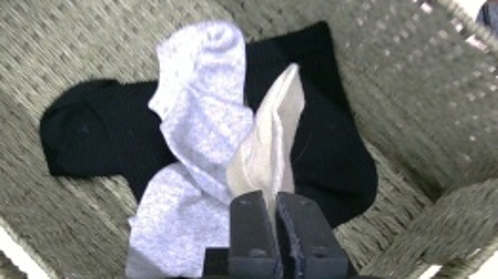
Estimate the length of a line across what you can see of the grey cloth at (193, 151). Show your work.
Physical span ≈ 18.5 cm
Opposite edges: (174, 275), (215, 22)
Span in pixels = √((215 − 174)² + (275 − 22)²) = 256 px
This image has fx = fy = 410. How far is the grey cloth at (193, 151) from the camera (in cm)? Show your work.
Distance from the camera = focal length × physical span ÷ span in pixels = 410 × 18.5 ÷ 256 = 29.6 cm
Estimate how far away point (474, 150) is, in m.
0.278
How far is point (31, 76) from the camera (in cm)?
32.7
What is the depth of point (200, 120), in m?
0.293
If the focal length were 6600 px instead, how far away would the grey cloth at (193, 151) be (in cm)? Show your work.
Distance from the camera = focal length × physical span ÷ span in pixels = 6600 × 18.5 ÷ 256 = 477.0 cm
